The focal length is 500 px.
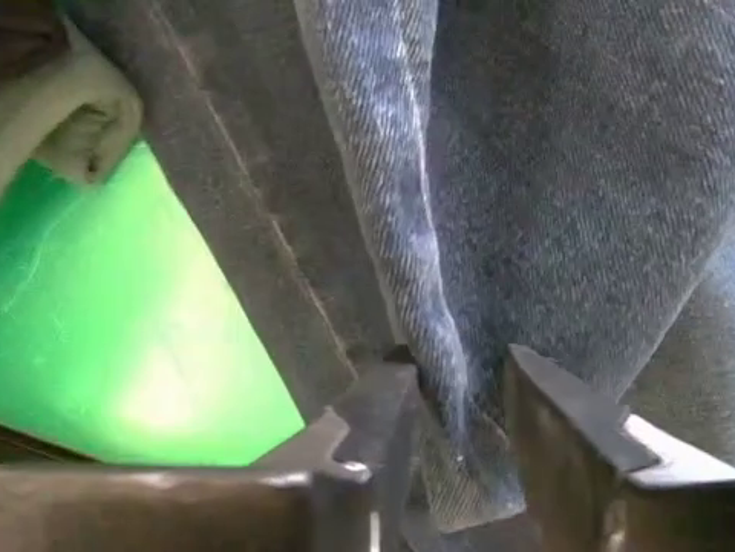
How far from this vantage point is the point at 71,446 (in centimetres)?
21.4

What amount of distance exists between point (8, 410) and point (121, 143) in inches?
4.79

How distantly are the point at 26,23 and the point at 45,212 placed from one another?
0.247ft

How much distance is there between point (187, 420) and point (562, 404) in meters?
0.18

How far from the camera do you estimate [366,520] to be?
0.175 ft

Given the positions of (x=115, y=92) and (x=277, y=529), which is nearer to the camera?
(x=277, y=529)

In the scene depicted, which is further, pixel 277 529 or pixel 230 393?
pixel 230 393

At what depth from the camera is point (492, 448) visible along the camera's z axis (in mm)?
111

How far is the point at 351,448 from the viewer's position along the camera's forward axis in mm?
62

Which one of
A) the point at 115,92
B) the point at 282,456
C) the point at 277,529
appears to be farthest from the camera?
the point at 115,92

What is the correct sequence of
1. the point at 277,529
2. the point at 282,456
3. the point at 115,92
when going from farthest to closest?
the point at 115,92 → the point at 282,456 → the point at 277,529

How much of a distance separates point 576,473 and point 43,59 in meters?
0.17

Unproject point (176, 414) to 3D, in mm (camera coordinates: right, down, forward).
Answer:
(-79, 58, 210)

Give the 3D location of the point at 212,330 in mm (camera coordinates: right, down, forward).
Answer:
(-62, 22, 204)

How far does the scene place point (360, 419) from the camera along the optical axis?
0.229 feet

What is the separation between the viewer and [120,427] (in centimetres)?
21.2

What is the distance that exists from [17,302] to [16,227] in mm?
30

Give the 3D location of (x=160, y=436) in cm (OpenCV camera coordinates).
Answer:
(-8.7, 6.7, 21.2)

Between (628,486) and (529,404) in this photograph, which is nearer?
(628,486)

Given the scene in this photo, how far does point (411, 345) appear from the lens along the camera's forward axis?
10.3 centimetres

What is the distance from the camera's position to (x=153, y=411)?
0.690 feet

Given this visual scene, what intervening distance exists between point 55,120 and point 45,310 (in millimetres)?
83

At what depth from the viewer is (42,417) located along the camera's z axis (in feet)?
0.70
